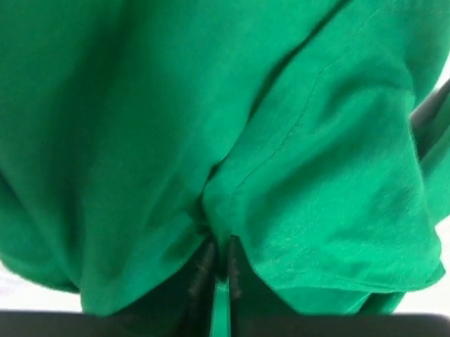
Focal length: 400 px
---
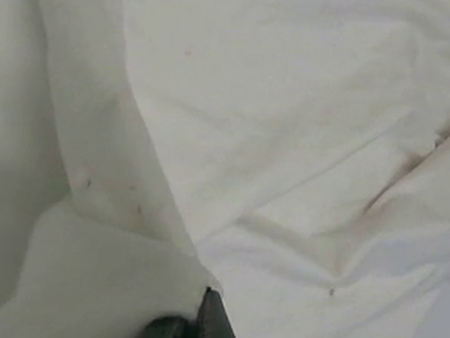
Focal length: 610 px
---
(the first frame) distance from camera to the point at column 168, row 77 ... 10 cm.
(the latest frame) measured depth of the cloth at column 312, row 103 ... 40 cm.
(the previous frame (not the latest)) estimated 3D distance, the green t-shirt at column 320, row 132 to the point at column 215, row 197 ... 5 cm.
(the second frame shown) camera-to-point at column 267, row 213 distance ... 38 cm.
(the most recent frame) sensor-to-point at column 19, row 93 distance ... 28 cm.
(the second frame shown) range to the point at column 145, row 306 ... 14 cm.
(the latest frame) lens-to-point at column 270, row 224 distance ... 39 cm.
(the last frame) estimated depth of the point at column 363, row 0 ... 41 cm.
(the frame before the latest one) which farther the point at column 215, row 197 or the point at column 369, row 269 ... The point at column 369, row 269.
